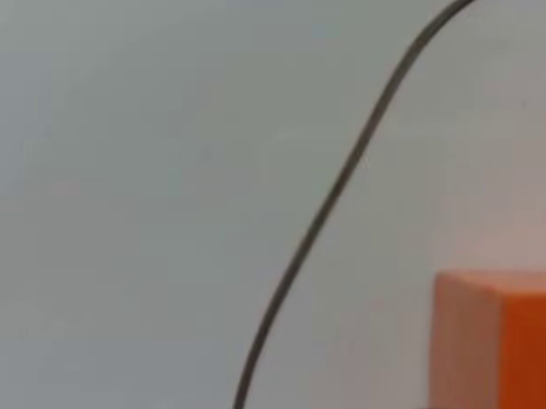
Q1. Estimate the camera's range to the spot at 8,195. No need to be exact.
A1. It's 15 centimetres away.

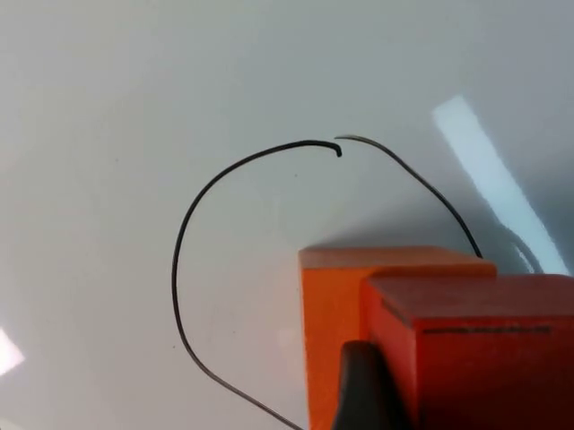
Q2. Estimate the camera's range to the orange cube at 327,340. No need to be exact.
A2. It's 14 centimetres away.

